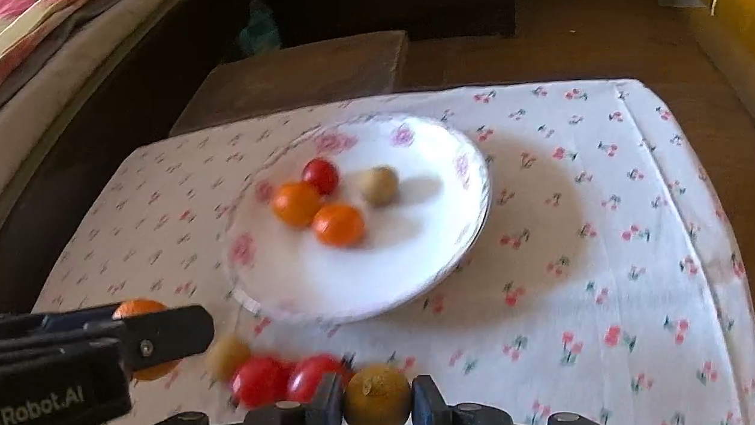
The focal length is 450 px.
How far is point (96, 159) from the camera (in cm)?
47.4
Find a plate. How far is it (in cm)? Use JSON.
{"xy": [382, 284], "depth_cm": 27.2}
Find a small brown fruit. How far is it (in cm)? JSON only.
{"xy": [378, 401], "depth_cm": 12.9}
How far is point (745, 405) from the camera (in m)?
0.170
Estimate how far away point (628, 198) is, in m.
0.265
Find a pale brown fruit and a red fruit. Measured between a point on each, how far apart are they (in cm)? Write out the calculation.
Pale brown fruit: at (379, 186), depth: about 29.9 cm
Red fruit: at (321, 176), depth: about 31.4 cm
Gap in the image plane: about 4.3 cm
Depth gap = 31.4 - 29.9 = 1.5 cm
Distance = sqrt(gap in the image plane^2 + depth gap^2) = sqrt(4.3^2 + 1.5^2) = 4.6 cm
